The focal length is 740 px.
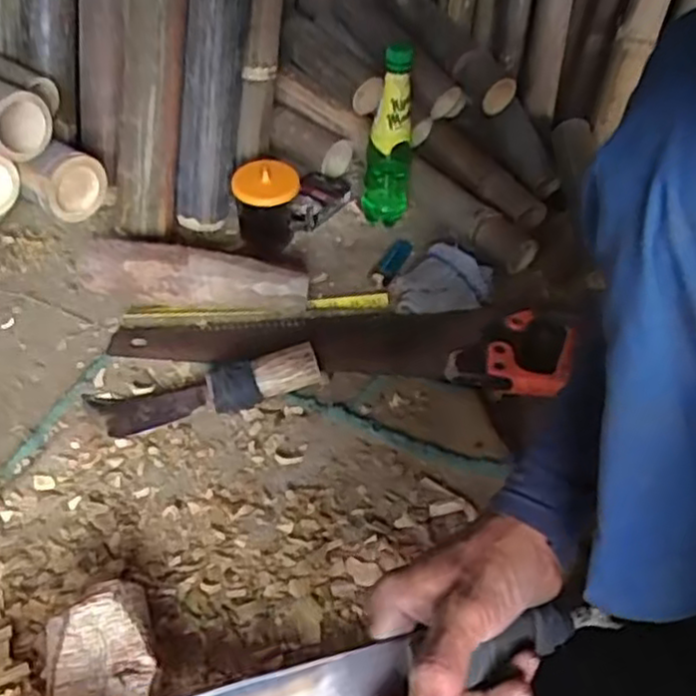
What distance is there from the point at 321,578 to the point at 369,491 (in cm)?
9.6

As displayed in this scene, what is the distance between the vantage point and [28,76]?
81.3 cm

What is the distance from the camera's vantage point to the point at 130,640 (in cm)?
52.7

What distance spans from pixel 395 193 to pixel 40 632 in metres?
0.62

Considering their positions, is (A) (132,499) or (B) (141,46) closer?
(A) (132,499)

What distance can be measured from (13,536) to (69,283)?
12.73 inches

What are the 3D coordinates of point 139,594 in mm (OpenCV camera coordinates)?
(-155, 184, 552)

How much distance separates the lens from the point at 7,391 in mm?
746

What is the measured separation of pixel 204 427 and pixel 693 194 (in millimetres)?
553

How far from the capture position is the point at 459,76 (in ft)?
3.22

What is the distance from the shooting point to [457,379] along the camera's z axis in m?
0.76

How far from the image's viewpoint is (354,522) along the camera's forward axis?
0.66 m

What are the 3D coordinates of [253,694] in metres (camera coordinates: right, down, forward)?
(-0.049, 0.181, 0.387)

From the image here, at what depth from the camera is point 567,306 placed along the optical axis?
821mm

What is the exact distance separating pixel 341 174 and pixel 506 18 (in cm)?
33.4

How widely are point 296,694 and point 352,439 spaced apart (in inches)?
13.22

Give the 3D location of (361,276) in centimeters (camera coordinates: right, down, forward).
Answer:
(1.6, -8.5, 88.2)

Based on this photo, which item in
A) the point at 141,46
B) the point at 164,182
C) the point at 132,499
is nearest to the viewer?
the point at 132,499

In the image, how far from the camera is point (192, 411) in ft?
2.38

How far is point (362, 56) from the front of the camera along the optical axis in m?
1.01

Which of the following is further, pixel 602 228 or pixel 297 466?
pixel 297 466

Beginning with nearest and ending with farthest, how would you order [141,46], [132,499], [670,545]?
1. [670,545]
2. [132,499]
3. [141,46]

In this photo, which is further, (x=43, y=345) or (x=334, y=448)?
(x=43, y=345)
